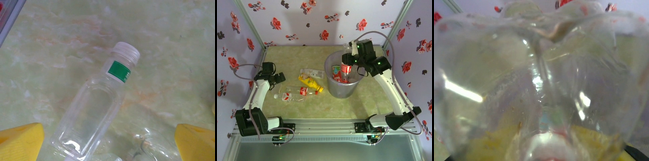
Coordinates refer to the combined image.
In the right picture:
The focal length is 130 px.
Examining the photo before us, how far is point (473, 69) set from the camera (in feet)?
0.629

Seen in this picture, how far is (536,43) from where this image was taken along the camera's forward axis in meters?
0.203

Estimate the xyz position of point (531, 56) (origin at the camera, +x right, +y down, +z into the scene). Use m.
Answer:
(-0.016, -0.036, 0.196)

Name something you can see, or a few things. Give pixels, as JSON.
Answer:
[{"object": "held bottle", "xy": [541, 83]}]

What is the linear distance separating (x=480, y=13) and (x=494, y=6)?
0.128 meters

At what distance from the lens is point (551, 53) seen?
7.84 inches

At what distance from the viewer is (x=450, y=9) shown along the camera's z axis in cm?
68.9

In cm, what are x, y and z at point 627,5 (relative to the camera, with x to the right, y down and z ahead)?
(27.8, -24.8, 42.6)

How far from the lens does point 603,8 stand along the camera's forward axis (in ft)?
1.497

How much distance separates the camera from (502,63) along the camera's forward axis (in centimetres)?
19.4

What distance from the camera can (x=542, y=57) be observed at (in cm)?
19.6

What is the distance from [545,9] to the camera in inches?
21.23
